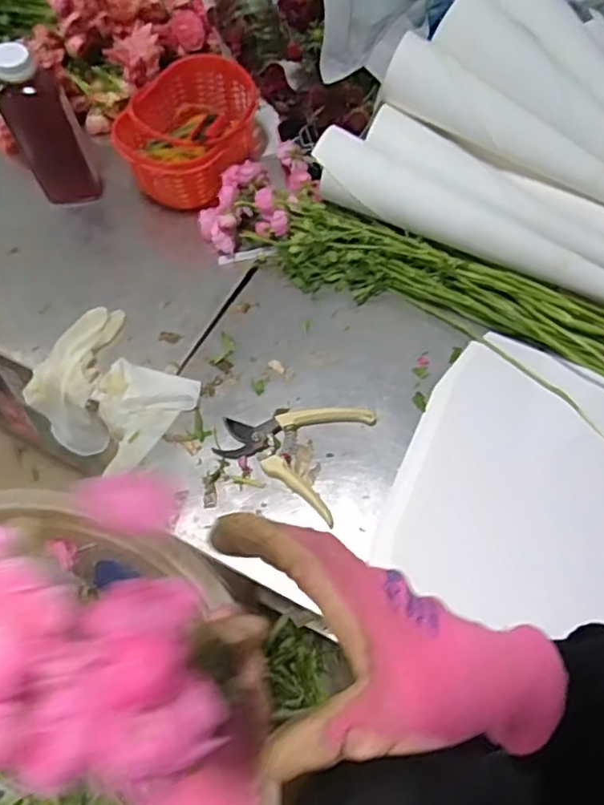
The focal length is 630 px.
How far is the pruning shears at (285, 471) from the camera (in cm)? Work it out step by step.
Opposite edges: (212, 451), (376, 417)
True span across the view ≈ 18.1 cm
Span in the image = √((376 - 212)² + (451 - 417)²) = 167 px
Distance from the camera = focal length × true span / span in the image = 630 × 18.1 / 167 = 68.3 cm
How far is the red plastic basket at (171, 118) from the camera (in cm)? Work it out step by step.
Opposite edges: (249, 74), (137, 187)
True span across the view ≈ 20.6 cm
Span in the image = √((249 - 137)² + (187 - 74)²) = 159 px
Distance from the camera = focal length × true span / span in the image = 630 × 20.6 / 159 = 81.6 cm
